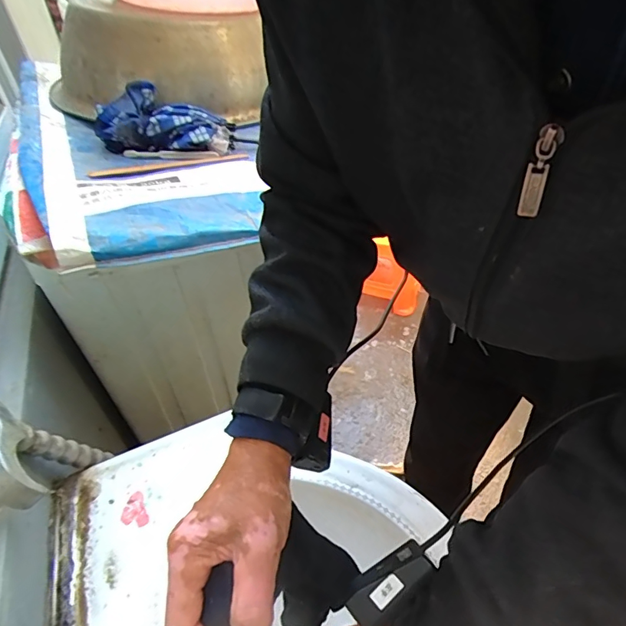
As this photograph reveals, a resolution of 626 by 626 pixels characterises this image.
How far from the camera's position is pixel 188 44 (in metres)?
0.87

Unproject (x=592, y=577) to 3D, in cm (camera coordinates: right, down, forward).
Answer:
(16.2, 15.4, 26.1)

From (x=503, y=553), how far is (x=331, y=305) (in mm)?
222

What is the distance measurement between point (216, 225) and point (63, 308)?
1.124ft

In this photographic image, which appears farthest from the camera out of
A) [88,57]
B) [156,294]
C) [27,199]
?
[88,57]

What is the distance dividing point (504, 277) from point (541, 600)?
196 mm

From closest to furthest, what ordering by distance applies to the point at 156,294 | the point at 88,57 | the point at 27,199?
1. the point at 27,199
2. the point at 156,294
3. the point at 88,57

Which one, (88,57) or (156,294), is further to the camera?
(88,57)

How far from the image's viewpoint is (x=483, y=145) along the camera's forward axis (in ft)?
0.76

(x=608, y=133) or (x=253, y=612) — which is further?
(x=253, y=612)

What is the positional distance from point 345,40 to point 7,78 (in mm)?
1569

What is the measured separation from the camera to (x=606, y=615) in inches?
10.12

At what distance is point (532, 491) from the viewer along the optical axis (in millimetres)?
322

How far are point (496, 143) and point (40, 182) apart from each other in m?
0.68

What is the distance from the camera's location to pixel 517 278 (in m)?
0.26

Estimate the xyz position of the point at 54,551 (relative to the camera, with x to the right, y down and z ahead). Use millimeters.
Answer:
(-311, 287, 540)

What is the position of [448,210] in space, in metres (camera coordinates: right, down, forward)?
(0.084, -0.064, 0.278)

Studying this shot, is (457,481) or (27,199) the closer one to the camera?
(27,199)

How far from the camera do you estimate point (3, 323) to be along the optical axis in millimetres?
717

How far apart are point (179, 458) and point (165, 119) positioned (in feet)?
1.92

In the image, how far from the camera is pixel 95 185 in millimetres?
674

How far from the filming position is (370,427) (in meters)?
1.45

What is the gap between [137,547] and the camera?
1.777ft
